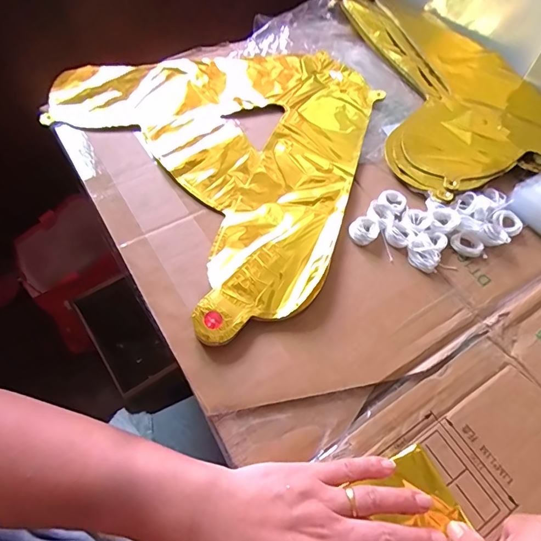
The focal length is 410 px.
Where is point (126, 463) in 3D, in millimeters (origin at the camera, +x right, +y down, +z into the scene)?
(-93, 125, 269)

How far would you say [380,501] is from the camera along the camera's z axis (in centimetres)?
27.7

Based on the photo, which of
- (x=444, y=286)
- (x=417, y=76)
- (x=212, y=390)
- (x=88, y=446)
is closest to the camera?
(x=88, y=446)

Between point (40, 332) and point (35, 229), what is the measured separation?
396mm

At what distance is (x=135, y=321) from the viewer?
1.280 m

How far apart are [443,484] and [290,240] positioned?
23.6cm

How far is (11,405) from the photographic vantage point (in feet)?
0.925

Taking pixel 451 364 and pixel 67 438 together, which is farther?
pixel 451 364

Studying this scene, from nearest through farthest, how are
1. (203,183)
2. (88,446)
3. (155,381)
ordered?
(88,446) → (203,183) → (155,381)

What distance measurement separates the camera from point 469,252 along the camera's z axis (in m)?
0.413

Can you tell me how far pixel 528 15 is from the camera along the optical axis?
597 mm

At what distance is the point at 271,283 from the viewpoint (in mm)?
371

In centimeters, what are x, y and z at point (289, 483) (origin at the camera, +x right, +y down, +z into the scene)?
(1.3, 14.4, 28.0)

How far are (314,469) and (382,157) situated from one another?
0.341m

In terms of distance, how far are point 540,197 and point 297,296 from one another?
0.273 m

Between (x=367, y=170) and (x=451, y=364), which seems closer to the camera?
(x=451, y=364)

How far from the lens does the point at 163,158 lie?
18.11 inches

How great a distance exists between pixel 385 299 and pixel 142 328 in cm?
106.0

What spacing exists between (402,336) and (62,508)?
0.923 ft

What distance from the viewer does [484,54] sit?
629 mm

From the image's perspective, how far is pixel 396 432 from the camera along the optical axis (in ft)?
1.062

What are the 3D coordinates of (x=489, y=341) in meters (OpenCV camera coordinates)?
(0.194, 0.062, 0.367)

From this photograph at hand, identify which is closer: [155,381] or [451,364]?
[451,364]
